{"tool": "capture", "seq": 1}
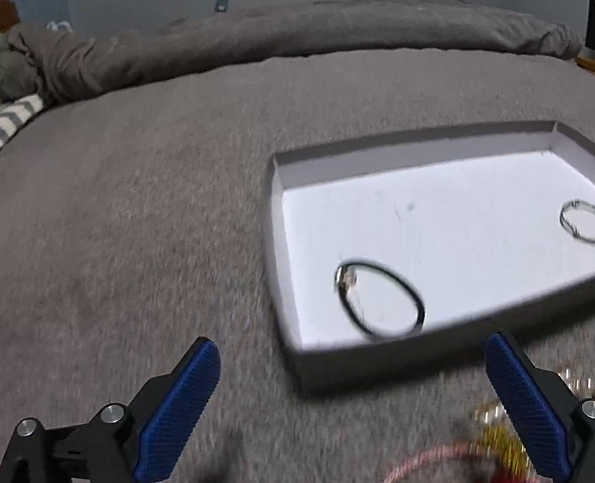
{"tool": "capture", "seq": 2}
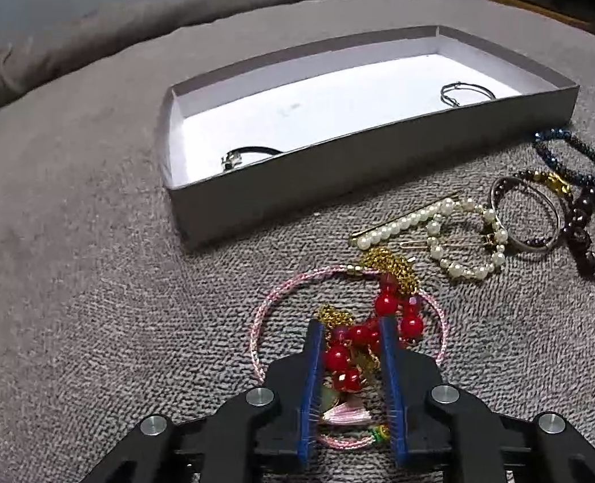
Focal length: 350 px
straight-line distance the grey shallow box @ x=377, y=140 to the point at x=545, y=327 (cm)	12
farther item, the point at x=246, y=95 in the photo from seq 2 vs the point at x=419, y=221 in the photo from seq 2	point at x=246, y=95 in the photo from seq 2
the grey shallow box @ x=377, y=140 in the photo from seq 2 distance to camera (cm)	16
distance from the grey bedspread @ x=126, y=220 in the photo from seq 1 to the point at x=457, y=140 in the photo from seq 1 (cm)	30
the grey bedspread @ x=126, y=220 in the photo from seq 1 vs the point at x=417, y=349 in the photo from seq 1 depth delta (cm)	16
